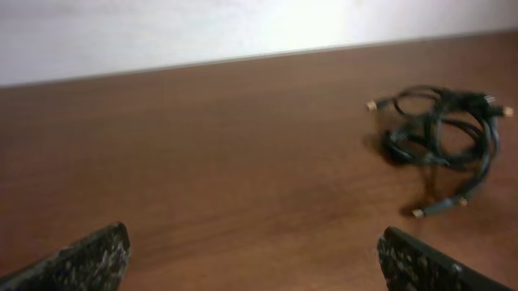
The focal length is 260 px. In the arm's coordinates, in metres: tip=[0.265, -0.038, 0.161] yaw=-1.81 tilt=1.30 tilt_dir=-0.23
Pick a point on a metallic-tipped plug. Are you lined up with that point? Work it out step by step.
Metallic-tipped plug: pixel (371, 104)
Where the gripper would land if lowered straight down: below the image
Error right in the image ≈ 0.190 m
Error up in the image ≈ 0.343 m
Image right, in the arm's axes = (cos(yaw), sin(yaw)) = (cos(-1.81), sin(-1.81)) = (-0.237, -0.972)
Image up, in the arm's axes = (-sin(yaw), cos(yaw)) = (0.972, -0.237)
Move = error right × image right + error up × image up = 0.190 × (-0.237, -0.972) + 0.343 × (0.972, -0.237) = (0.288, -0.266) m
New position = tip + move = (0.265, -0.038) + (0.288, -0.266) = (0.553, -0.304) m
Length of the move = √(0.288² + (-0.266)²) = 0.392 m
Lined up (within 0.02 m)? 0.392 ≥ 0.02, so no
